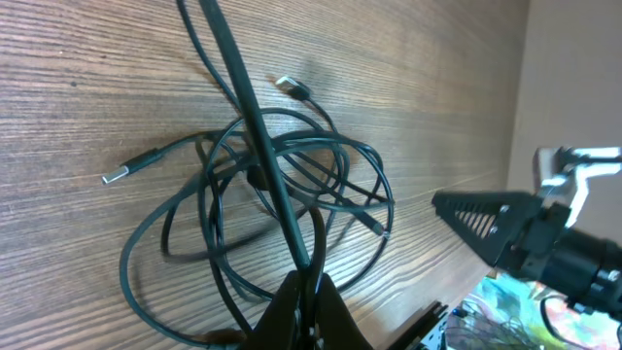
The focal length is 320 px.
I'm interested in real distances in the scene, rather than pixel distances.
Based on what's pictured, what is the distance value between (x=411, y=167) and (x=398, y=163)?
3.5cm

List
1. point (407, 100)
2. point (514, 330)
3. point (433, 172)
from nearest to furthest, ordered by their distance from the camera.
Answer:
point (407, 100) → point (433, 172) → point (514, 330)

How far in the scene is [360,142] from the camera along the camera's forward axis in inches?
13.17

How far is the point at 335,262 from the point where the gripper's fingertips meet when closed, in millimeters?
260

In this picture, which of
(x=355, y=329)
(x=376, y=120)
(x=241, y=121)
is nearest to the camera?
(x=355, y=329)

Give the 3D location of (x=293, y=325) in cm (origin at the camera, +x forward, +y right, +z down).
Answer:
(6.4, -0.4, 3.0)

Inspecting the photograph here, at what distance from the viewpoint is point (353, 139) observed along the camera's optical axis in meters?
0.338

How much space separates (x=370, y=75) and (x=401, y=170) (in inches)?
5.53

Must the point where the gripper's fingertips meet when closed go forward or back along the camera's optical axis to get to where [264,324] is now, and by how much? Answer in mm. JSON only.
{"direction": "back", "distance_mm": 33}

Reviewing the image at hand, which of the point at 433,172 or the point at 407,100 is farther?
the point at 433,172

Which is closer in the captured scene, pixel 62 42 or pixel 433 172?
pixel 62 42

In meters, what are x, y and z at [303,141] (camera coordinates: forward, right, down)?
(0.280, -0.007, -0.031)

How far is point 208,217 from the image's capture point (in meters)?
0.230

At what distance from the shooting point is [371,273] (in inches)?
15.85

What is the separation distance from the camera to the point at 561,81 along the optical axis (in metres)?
0.726

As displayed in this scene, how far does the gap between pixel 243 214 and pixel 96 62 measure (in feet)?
0.454

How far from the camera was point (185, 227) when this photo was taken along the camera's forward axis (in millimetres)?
219

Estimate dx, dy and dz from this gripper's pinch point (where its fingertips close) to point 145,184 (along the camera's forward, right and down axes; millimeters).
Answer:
(101, -103, -29)

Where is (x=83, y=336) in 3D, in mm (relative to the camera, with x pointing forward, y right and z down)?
(183, -134, 94)

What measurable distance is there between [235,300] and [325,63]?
0.733ft

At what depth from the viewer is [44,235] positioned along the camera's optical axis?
0.538 feet

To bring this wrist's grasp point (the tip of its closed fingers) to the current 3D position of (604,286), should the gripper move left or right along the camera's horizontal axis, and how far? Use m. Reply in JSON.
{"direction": "right", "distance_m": 0.225}

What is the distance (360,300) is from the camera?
39.3 centimetres

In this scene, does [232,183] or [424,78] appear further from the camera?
[424,78]

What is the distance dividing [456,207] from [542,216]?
69 millimetres

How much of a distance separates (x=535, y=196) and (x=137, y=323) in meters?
0.315

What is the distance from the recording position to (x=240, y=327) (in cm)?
25.6
